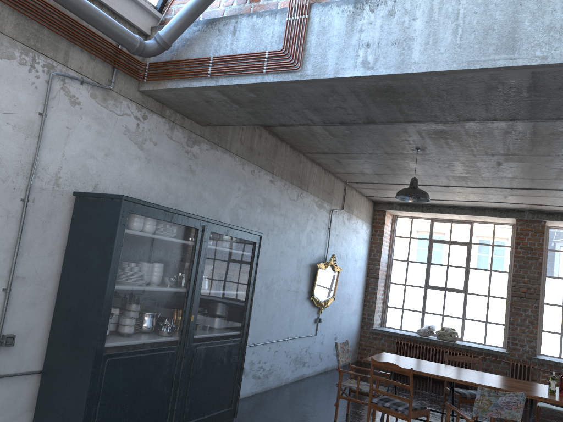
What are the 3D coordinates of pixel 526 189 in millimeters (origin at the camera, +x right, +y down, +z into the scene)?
(4374, -378, 8706)

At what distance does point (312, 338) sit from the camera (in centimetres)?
917

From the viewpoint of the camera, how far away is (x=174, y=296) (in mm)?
4624

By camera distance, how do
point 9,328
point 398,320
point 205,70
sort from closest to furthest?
point 9,328 → point 205,70 → point 398,320

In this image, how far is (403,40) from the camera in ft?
12.0

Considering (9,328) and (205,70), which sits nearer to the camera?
(9,328)

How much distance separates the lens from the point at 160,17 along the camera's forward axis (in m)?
4.90

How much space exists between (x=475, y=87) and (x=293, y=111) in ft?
5.74

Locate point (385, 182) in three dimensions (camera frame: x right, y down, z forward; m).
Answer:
(2.08, -0.57, 9.74)

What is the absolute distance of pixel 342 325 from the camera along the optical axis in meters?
10.6

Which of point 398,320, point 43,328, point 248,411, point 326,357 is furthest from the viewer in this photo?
point 398,320

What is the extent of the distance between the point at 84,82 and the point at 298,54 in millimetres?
1854

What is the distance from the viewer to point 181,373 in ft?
15.6

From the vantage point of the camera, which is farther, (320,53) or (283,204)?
(283,204)

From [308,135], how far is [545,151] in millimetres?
3202

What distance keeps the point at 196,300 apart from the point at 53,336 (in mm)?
1367

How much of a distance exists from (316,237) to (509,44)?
604cm

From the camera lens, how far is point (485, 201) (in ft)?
33.6

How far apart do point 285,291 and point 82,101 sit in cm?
477

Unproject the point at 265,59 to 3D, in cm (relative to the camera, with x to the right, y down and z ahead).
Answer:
(-14, -130, 418)

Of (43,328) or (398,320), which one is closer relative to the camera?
(43,328)

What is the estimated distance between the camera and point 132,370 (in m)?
4.17

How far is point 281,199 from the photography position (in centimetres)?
767
